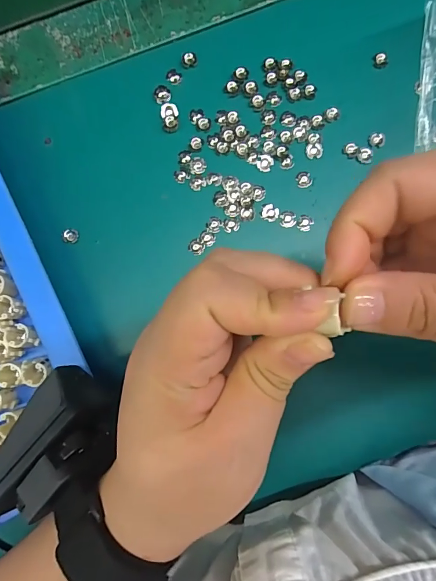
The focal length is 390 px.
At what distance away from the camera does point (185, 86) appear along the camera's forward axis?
0.855ft

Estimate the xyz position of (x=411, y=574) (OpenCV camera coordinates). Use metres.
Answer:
(0.069, 0.102, 0.138)

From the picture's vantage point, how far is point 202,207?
0.25 metres

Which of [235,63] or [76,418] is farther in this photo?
[235,63]

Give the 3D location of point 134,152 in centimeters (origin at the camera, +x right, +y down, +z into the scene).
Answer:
(-5.6, -9.2, 25.8)

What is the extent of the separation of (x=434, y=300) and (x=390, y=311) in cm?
1.3

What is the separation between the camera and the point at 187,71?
0.26 meters

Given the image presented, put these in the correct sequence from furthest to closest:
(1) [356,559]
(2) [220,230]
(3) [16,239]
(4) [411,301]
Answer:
1. (2) [220,230]
2. (3) [16,239]
3. (1) [356,559]
4. (4) [411,301]

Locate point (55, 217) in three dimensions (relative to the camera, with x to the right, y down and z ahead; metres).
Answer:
(-0.107, -0.048, 0.254)

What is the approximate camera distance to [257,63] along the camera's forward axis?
10.24 inches

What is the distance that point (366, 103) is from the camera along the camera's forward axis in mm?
260

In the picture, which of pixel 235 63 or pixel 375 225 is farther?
pixel 235 63

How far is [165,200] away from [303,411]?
0.17 metres

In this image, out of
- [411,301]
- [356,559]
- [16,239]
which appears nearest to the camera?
[411,301]

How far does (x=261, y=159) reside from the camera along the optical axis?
255 mm

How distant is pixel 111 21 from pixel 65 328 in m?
0.21

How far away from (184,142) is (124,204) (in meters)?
0.06

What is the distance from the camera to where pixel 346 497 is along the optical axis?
19.8 cm

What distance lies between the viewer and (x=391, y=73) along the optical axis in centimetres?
26.1

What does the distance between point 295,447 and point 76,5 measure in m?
0.34

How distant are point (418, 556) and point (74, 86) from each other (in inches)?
12.51

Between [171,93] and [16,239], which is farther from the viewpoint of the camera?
[171,93]

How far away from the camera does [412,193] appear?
0.12 meters
